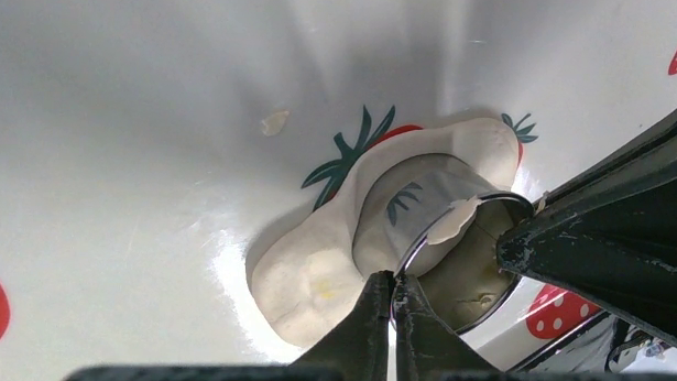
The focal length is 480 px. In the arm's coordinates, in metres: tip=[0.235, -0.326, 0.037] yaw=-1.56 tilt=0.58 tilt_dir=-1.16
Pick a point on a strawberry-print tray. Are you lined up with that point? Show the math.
Strawberry-print tray: pixel (119, 182)
Spot straight below the gripper: (370, 255)
Offset right in the picture ~ -0.062 m
Offset up in the picture ~ 0.044 m
Picture right, in the arm's axes = (cos(yaw), sin(yaw)) = (cos(-1.56), sin(-1.56)) = (0.011, -1.000)
Picture up, in the arm's axes = (-sin(yaw), cos(yaw)) = (1.000, 0.011)
Move = offset right * picture right + offset up * picture up = -0.062 * (0.011, -1.000) + 0.044 * (1.000, 0.011) = (0.043, 0.062) m
Goal = tip + move = (0.235, -0.326) + (0.043, 0.062) = (0.278, -0.264) m
Distance to move = sqrt(0.043**2 + 0.062**2) = 0.075 m
Lined up (within 0.02 m)? 0.075 >= 0.02, so no
